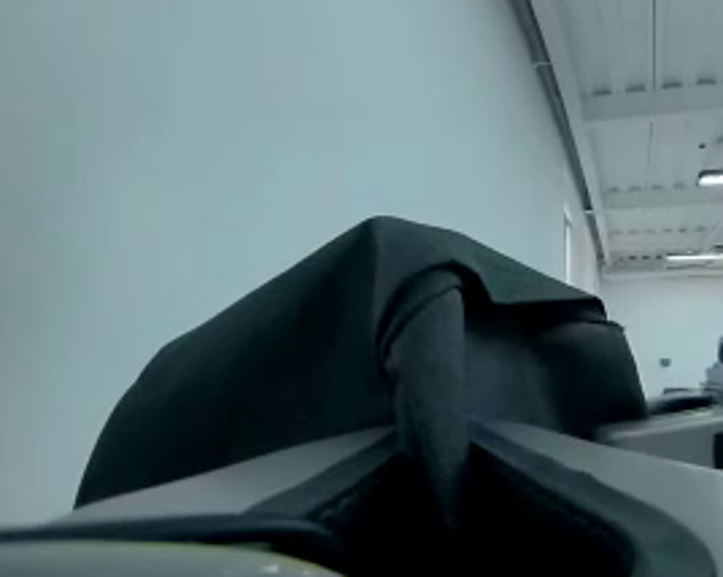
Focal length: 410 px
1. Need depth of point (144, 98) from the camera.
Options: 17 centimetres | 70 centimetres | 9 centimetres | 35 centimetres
35 centimetres
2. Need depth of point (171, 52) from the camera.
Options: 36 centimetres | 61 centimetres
36 centimetres
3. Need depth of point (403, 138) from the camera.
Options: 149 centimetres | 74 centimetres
74 centimetres
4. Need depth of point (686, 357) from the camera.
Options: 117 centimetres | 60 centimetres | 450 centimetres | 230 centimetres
450 centimetres
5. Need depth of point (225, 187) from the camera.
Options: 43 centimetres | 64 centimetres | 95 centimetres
43 centimetres
